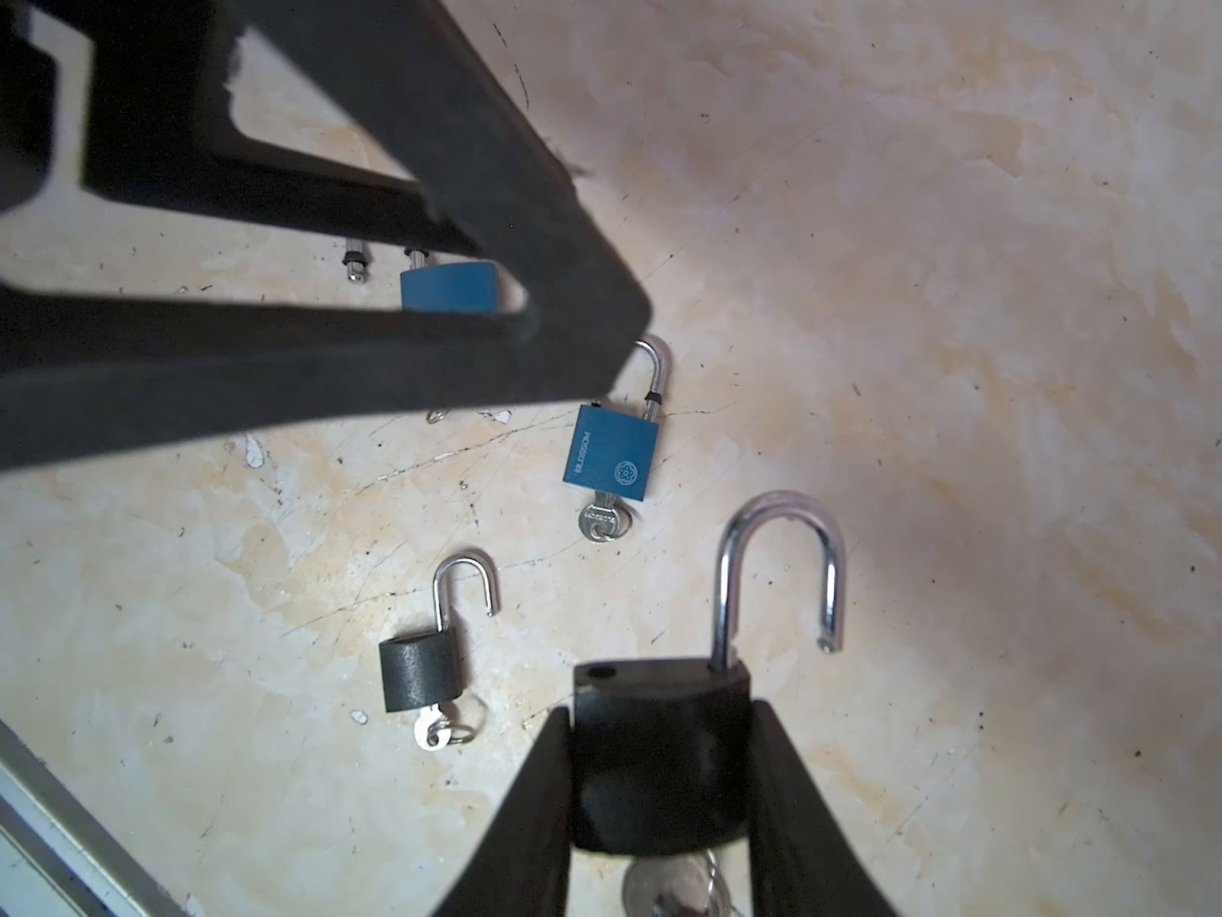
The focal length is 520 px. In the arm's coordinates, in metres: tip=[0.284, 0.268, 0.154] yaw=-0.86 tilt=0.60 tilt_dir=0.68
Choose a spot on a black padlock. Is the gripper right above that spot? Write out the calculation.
Black padlock: at (659, 737)
Spot straight below the gripper: (645, 741)
Offset right in the image ≈ 0.002 m
Offset up in the image ≈ 0.006 m
Image right, in the arm's axes = (cos(yaw), sin(yaw)) = (cos(-0.86), sin(-0.86)) = (0.652, -0.758)
Image up, in the arm's axes = (-sin(yaw), cos(yaw)) = (0.758, 0.652)
Move = offset right · image right + offset up · image up = 0.002 · (0.652, -0.758) + 0.006 · (0.758, 0.652) = (0.006, 0.002) m
Target = tip + move = (0.284, 0.268) + (0.006, 0.002) = (0.290, 0.270) m
Length of the move = √(0.006² + 0.002²) = 0.006 m
Lined up (within 0.02 m)? 0.006 < 0.02, so yes
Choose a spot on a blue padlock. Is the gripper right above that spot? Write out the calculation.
Blue padlock: at (613, 444)
Spot straight below the gripper: (645, 741)
Offset right in the image ≈ -0.011 m
Offset up in the image ≈ 0.070 m
Image right, in the arm's axes = (cos(yaw), sin(yaw)) = (cos(-0.86), sin(-0.86)) = (0.652, -0.758)
Image up, in the arm's axes = (-sin(yaw), cos(yaw)) = (0.758, 0.652)
Move = offset right · image right + offset up · image up = -0.011 · (0.652, -0.758) + 0.070 · (0.758, 0.652) = (0.046, 0.054) m
Target = tip + move = (0.284, 0.268) + (0.046, 0.054) = (0.330, 0.322) m
Length of the move = √(0.046² + 0.054²) = 0.071 m
Lined up (within 0.02 m)? 0.071 ≥ 0.02, so no
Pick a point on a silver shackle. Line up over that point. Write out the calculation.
Silver shackle: at (481, 562)
Spot straight below the gripper: (645, 741)
Offset right in the image ≈ -0.072 m
Offset up in the image ≈ 0.021 m
Image right, in the arm's axes = (cos(yaw), sin(yaw)) = (cos(-0.86), sin(-0.86)) = (0.652, -0.758)
Image up, in the arm's axes = (-sin(yaw), cos(yaw)) = (0.758, 0.652)
Move = offset right · image right + offset up · image up = -0.072 · (0.652, -0.758) + 0.021 · (0.758, 0.652) = (-0.031, 0.068) m
Target = tip + move = (0.284, 0.268) + (-0.031, 0.068) = (0.253, 0.336) m
Length of the move = √((-0.031)² + 0.068²) = 0.075 m
Lined up to begin with (within 0.02 m)? 0.075 ≥ 0.02, so no
